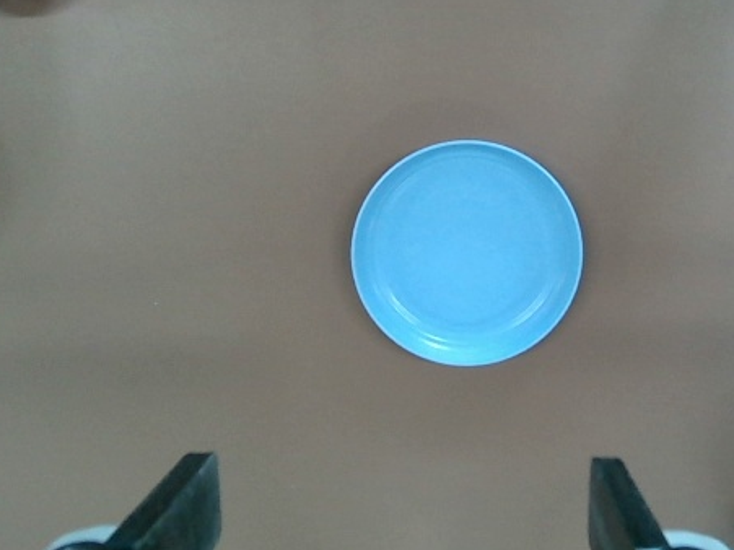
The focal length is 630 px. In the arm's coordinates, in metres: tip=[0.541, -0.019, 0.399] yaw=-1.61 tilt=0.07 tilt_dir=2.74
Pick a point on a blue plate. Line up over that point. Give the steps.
Blue plate: pixel (467, 254)
Where the gripper would land: (445, 231)
Offset right in the picture ≈ 0.020 m
Offset up in the picture ≈ -0.021 m
Picture right, in the arm's axes = (cos(yaw), sin(yaw)) = (cos(-1.61), sin(-1.61)) = (-0.039, -0.999)
Picture up, in the arm's axes = (-sin(yaw), cos(yaw)) = (0.999, -0.039)
Move = offset right · picture right + offset up · picture up = 0.020 · (-0.039, -0.999) + (-0.021) · (0.999, -0.039) = (-0.022, -0.019) m
Goal = tip + move = (0.541, -0.019) + (-0.022, -0.019) = (0.519, -0.038) m
Length of the move = √((-0.022)² + (-0.019)²) = 0.029 m
Lined up before moving (within 0.02 m)? 0.029 ≥ 0.02, so no
